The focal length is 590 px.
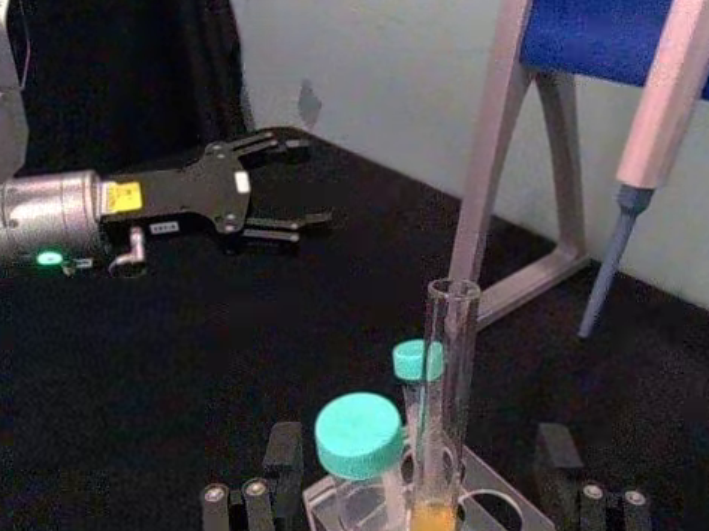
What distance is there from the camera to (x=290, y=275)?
55.4 cm

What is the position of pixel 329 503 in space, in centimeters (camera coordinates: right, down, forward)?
(-1.3, 13.0, 32.4)

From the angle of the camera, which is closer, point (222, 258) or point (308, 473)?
point (308, 473)

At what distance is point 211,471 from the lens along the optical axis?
36.9 cm

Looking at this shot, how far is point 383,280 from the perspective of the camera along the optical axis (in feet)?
1.756

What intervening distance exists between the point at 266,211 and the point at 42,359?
0.281 m

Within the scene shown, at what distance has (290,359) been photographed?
0.452 meters

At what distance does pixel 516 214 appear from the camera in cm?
60.3

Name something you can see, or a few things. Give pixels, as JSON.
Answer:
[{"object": "test tube", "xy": [443, 389]}]

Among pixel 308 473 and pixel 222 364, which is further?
pixel 222 364

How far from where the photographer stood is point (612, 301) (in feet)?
1.568

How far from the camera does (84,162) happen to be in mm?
952

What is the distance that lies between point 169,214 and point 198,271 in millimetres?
191

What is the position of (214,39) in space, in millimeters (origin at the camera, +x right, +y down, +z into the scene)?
(-223, -363, 951)

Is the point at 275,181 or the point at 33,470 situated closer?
the point at 33,470

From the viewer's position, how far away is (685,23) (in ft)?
0.837

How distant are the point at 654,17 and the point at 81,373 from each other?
455mm

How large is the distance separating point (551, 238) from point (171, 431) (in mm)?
385
